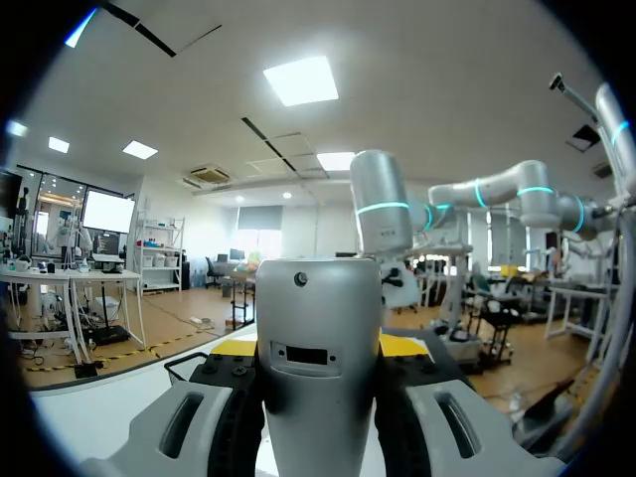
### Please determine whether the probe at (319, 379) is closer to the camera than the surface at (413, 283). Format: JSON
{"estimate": true}

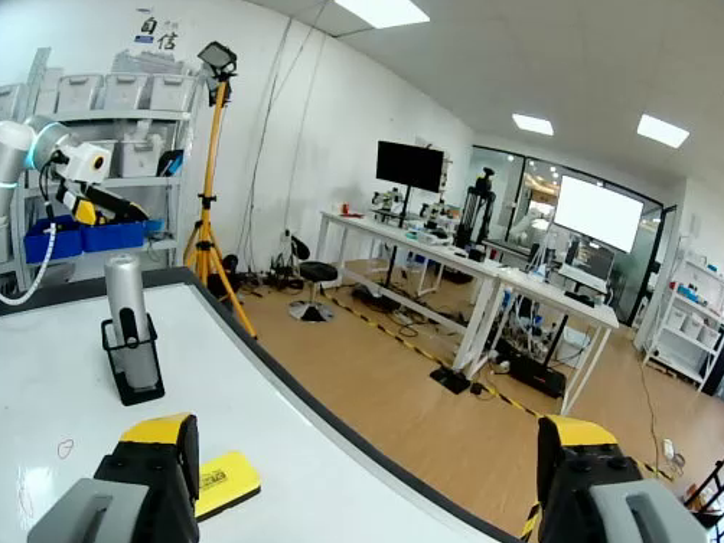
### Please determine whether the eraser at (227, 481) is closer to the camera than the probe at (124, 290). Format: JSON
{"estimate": true}

